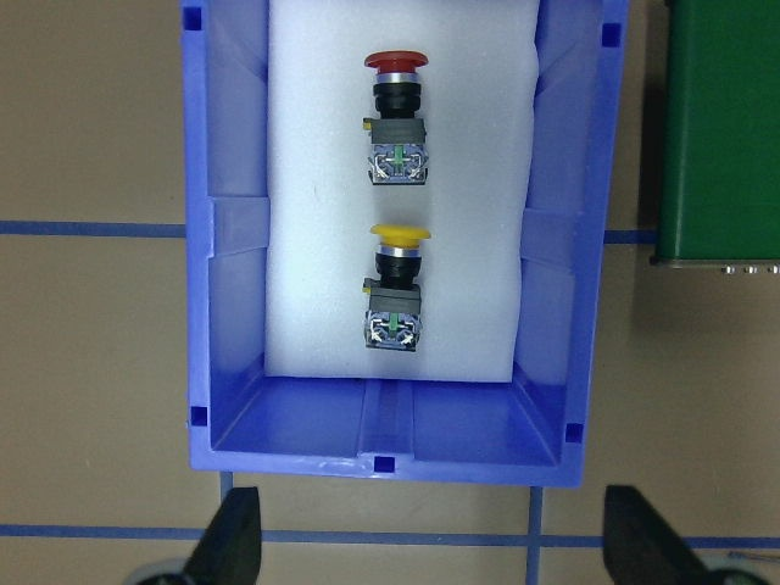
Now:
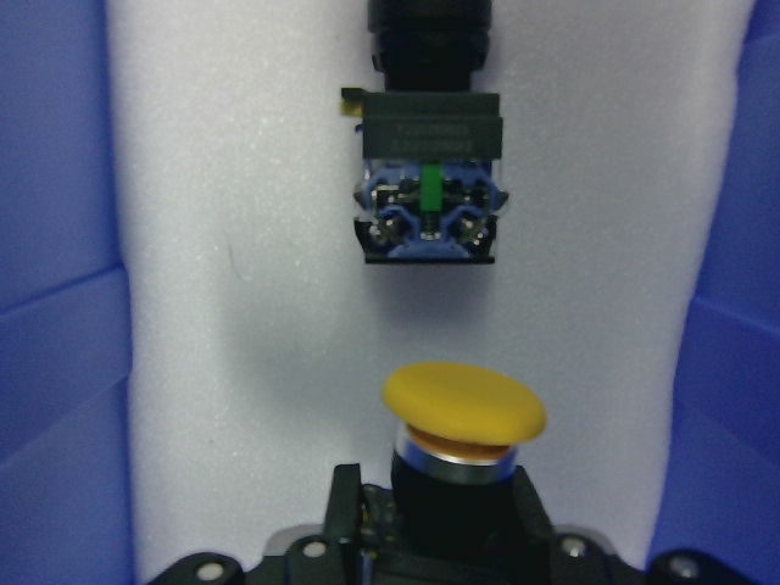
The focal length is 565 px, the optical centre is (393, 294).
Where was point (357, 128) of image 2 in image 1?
[369, 134]
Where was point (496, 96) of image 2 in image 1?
[422, 119]
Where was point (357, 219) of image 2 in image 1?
[370, 170]
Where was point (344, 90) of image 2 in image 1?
[364, 119]
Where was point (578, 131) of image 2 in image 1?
[466, 134]
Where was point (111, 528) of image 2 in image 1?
[260, 313]
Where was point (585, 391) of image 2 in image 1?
[477, 255]
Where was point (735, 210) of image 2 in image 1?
[533, 166]
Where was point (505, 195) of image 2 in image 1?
[427, 157]
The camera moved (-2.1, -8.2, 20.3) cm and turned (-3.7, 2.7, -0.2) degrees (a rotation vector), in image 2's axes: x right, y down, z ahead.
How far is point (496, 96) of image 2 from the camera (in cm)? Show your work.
Same point in image 1: (422, 119)
Lens distortion: small
Without the rotation = (422, 119) rotated by (3.7, -2.7, 0.2) degrees = (396, 78)
Parallax in x = 396 - 496 = -100 px
Pixels from centre = 396 - 393 = 3 px
Depth = (focal length * move right - pixels from centre * move ahead) / parallax = (565 * (-2.1) - 3 * 20.3) / (-100) = (-1186.5 - 60.9) / (-100) = -1247.4 / (-100) = 12.5 cm
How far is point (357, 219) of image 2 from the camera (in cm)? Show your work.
Same point in image 1: (370, 170)
Lens distortion: small
Without the rotation = (370, 170) rotated by (3.7, -2.7, 0.2) degrees = (343, 131)
Parallax in y = 131 - 219 = -88 px
Pixels from centre = 131 - 294 = -163 px
Depth = (focal length * move down - pixels from centre * move ahead) / parallax = (565 * (-8.2) - (-163) * 20.3) / (-88) = (-4633 - (-3308.9)) / (-88) = -1324.1 / (-88) = 15.0 cm
